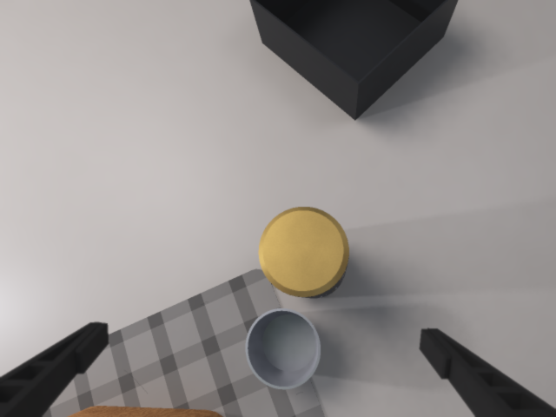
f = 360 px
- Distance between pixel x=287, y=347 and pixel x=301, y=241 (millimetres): 144 mm
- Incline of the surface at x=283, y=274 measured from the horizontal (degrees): 0 deg
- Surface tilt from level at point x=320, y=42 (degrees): 0 deg
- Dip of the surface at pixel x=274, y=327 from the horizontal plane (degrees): 1 deg
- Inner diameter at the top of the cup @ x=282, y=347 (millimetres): 62 mm
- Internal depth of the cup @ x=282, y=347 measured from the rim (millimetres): 42 mm
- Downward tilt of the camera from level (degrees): 73 deg
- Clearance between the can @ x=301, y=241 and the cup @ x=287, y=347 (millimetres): 13 mm
